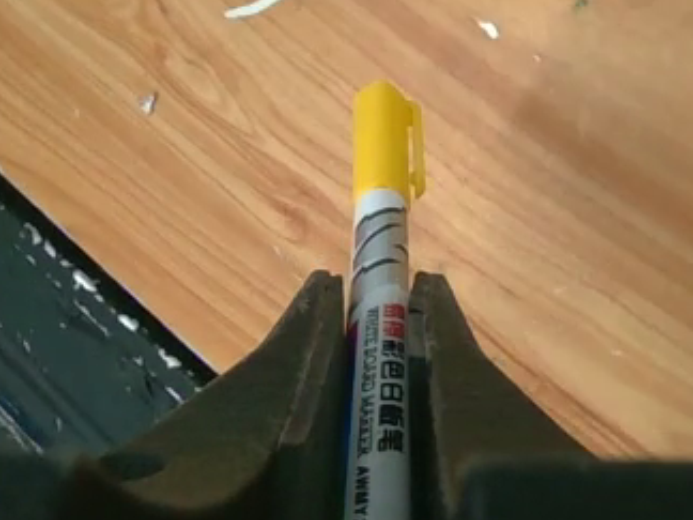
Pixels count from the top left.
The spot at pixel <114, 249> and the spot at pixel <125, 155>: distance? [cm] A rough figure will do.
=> 3
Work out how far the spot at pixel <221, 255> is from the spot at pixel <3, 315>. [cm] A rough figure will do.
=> 10
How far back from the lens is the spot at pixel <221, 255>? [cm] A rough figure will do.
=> 29
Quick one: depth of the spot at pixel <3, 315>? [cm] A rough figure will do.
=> 34
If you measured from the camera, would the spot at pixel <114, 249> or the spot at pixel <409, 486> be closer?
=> spot at pixel <409, 486>
